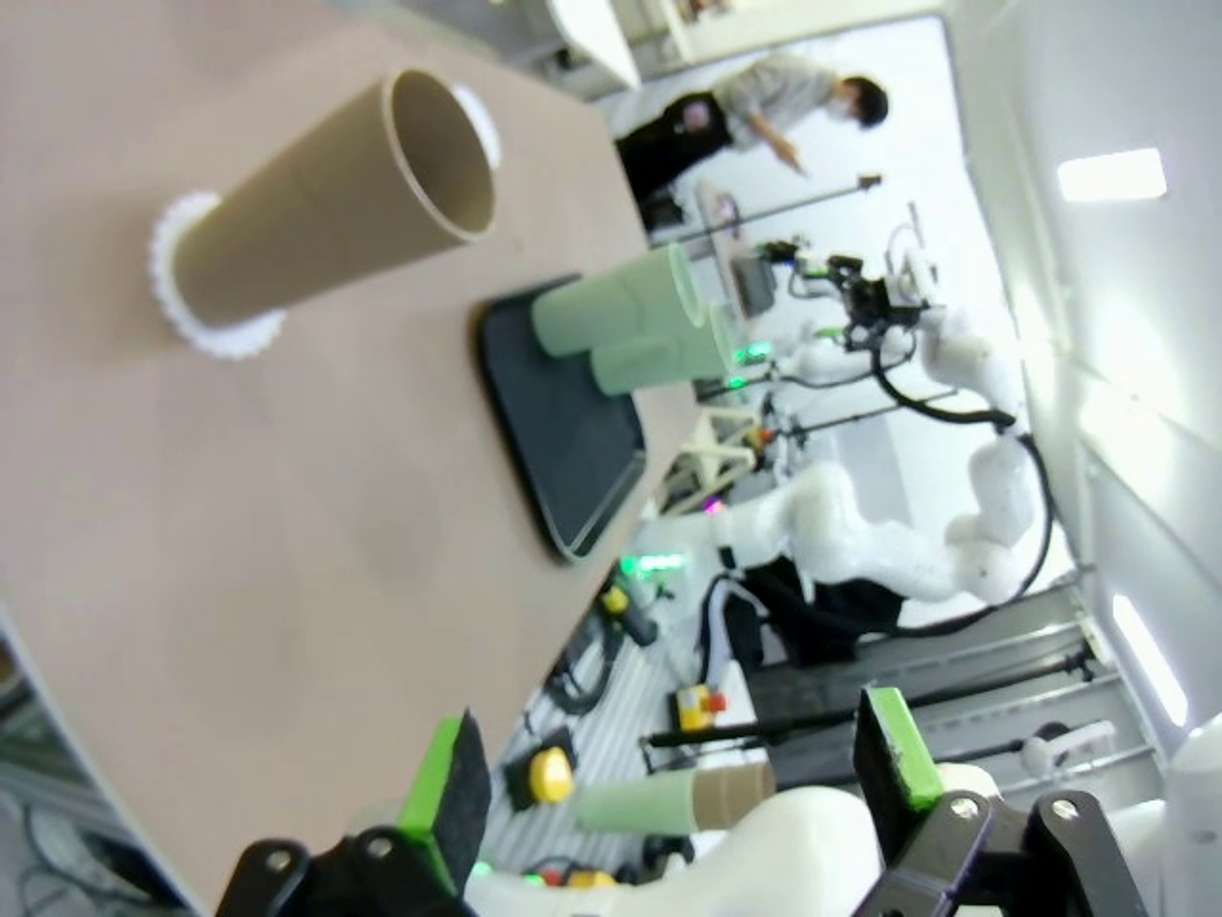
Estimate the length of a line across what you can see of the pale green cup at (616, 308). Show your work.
Actual size ≈ 7.1 cm
Edges: (604, 272), (627, 341)
Size in pixels = sqrt((627 - 604)^2 + (341 - 272)^2) = 73 px
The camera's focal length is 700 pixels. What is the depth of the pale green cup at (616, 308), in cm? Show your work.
Distance from the camera = focal length * actual size / size in pixels = 700 * 7.1 / 73 = 68.1 cm
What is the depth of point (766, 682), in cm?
389.6
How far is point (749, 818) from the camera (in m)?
0.506
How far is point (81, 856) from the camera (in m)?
0.680
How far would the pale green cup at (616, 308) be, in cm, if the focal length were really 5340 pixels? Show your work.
Distance from the camera = focal length * actual size / size in pixels = 5340 * 7.1 / 73 = 519.4 cm
